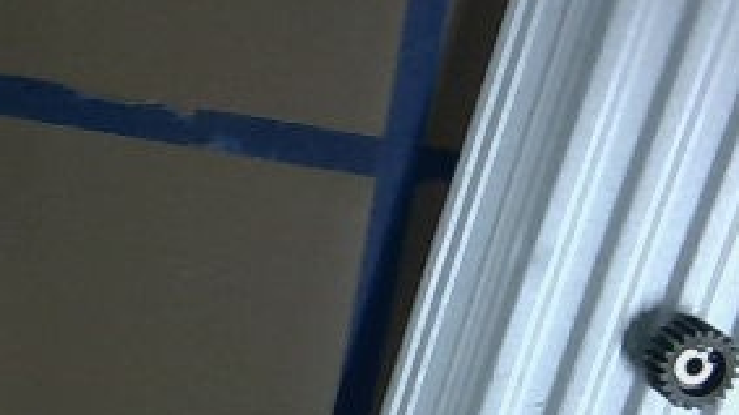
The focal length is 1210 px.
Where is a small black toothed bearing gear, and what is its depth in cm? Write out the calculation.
Pixel: (690, 356)
Edge pixels: (652, 340), (728, 386)
Size in pixels = √((728 − 652)² + (386 − 340)²) = 89 px
Physical size ≈ 2.2 cm
Depth = focal length × physical size / size in pixels = 1210 × 2.2 / 89 = 29.9 cm
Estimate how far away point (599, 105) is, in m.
0.296
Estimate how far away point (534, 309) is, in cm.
30.9
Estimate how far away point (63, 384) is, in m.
0.312
